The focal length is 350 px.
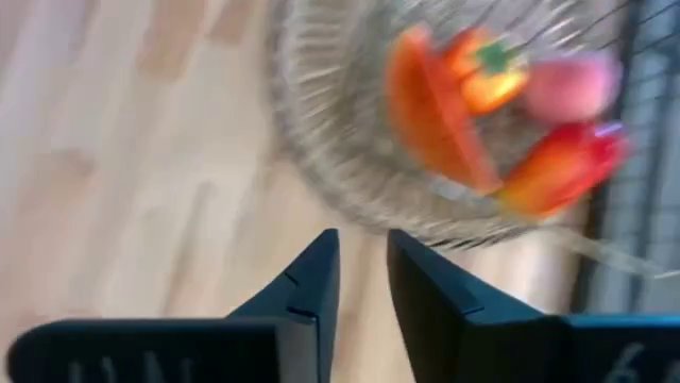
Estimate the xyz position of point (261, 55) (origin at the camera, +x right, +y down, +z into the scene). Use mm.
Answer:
(-70, -133, 335)

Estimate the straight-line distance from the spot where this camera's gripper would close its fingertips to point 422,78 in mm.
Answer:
216

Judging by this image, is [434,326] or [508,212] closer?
[434,326]

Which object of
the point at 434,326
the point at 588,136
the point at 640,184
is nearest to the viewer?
the point at 434,326

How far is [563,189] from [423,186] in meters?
0.120

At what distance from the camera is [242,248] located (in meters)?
0.320

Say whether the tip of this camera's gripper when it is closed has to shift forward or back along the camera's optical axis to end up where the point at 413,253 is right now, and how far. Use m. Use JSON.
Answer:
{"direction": "back", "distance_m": 0.023}

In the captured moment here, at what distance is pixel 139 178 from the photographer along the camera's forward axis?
308 millimetres

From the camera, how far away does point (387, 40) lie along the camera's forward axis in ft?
1.161

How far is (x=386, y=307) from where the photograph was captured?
13.34 inches

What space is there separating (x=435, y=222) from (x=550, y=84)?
0.162 meters

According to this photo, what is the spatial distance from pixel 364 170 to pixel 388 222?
2.19 inches

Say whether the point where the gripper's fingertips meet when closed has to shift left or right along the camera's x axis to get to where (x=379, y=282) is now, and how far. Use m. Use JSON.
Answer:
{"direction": "right", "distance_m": 0.034}

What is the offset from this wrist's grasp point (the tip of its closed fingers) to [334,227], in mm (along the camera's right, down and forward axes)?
(-10, 13, 222)

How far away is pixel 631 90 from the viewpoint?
408 millimetres

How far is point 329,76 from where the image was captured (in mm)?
339

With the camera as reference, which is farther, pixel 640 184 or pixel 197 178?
pixel 640 184

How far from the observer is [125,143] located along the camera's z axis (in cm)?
30.8

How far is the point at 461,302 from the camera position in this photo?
0.063m

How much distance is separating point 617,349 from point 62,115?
15.12 inches

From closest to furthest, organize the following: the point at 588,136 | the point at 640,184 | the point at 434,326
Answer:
1. the point at 434,326
2. the point at 588,136
3. the point at 640,184

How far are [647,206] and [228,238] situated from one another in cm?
46.8

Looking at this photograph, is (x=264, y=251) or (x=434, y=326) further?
(x=264, y=251)

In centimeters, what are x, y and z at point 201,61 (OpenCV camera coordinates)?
(-12.4, -12.4, 32.4)

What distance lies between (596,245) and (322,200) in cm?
31.5

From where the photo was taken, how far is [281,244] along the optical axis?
0.326 metres

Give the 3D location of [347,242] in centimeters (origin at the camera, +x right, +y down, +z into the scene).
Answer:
(1.3, 4.6, 33.4)
